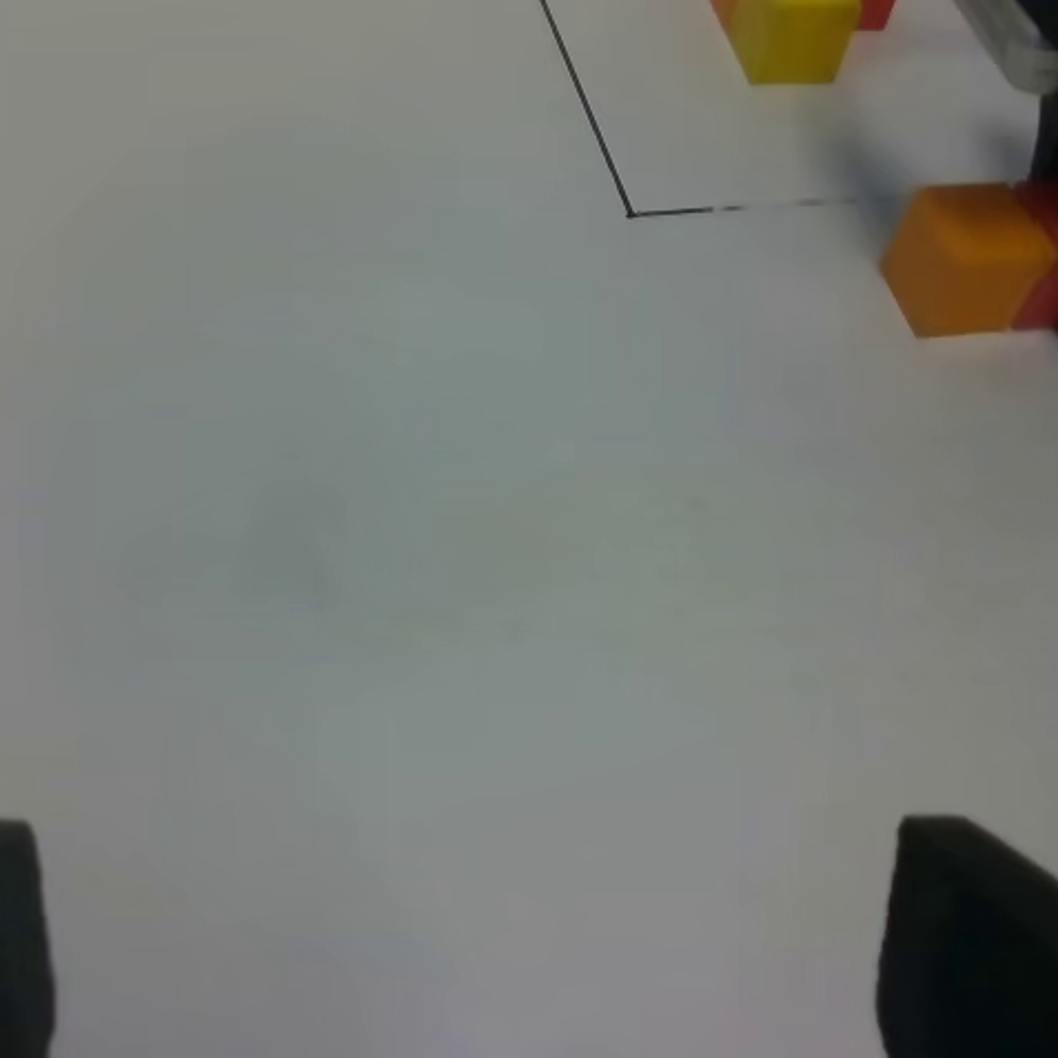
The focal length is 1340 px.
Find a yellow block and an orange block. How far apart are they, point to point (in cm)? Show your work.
Yellow block: at (790, 36), depth ≈ 58.7 cm
Orange block: at (968, 258), depth ≈ 48.2 cm
Offset in the image plane ≈ 12.3 cm
Depth offset = 58.7 - 48.2 = 10.5 cm
Total distance = √(offset in the image plane² + depth offset²) = √(12.3² + 10.5²) = 16.2 cm
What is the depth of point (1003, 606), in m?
0.436
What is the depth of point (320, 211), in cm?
52.6
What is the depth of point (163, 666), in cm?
39.6
